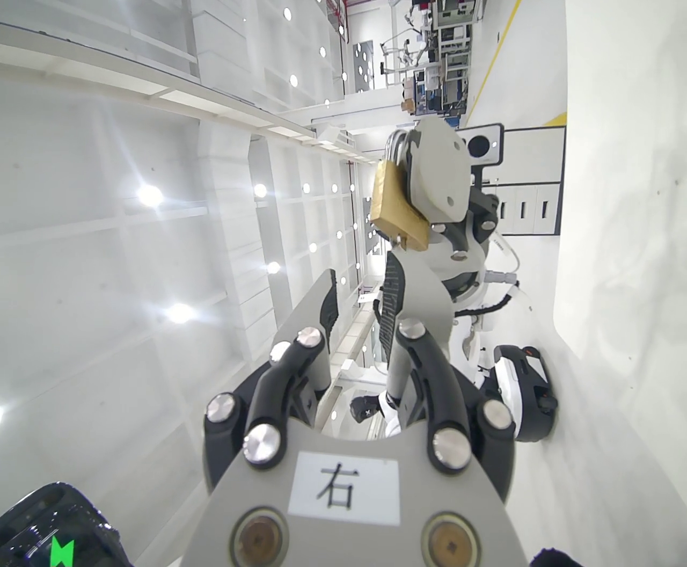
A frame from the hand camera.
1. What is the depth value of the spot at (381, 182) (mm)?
157 mm.
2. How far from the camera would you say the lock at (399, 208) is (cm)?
15.1 cm.
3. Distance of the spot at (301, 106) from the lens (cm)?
597.3 cm.
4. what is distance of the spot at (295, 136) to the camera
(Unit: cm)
523.4 cm.
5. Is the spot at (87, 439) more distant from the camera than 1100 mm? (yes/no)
Yes.
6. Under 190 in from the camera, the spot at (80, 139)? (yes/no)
Yes.
